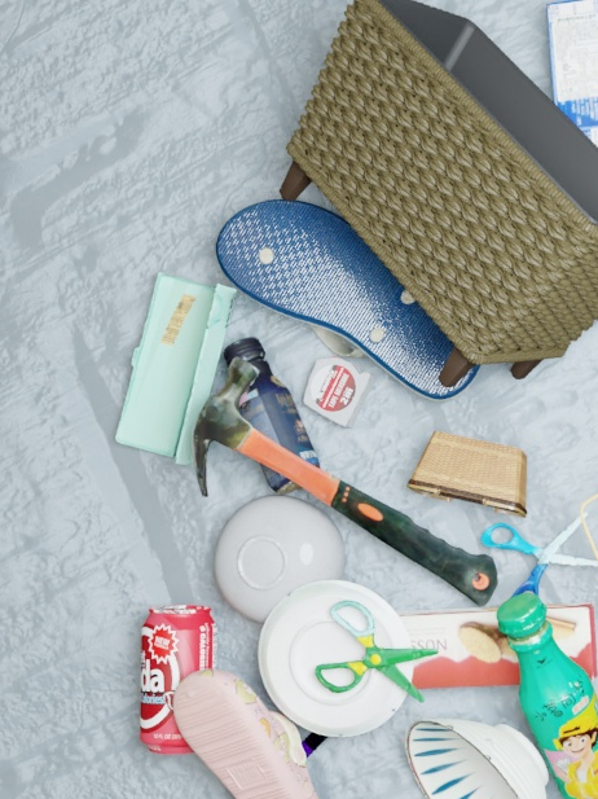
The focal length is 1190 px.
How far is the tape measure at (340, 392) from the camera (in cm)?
120.5
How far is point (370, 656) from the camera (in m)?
1.119
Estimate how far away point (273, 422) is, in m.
1.173
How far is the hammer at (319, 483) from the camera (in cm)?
115.3
